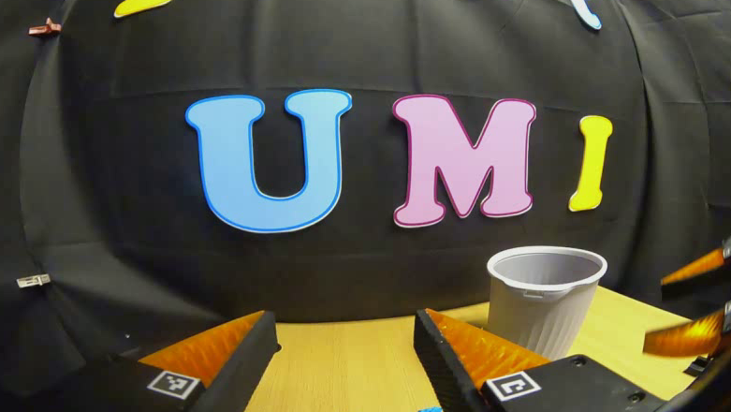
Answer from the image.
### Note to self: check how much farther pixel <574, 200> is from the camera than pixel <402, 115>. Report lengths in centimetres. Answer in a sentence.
Taking pixel <402, 115> as the reference, pixel <574, 200> is farther away by 11.4 cm.

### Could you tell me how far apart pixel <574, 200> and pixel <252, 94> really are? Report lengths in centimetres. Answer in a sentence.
A string stretched from pixel <574, 200> to pixel <252, 94> would measure 82.3 cm.

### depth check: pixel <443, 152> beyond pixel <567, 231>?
no

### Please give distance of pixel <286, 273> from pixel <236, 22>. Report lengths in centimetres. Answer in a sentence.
In the real scene, pixel <286, 273> and pixel <236, 22> are separated by 59.2 cm, point to point.

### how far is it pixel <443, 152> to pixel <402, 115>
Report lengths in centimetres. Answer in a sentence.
The distance separating pixel <443, 152> and pixel <402, 115> is roughly 11.7 cm.

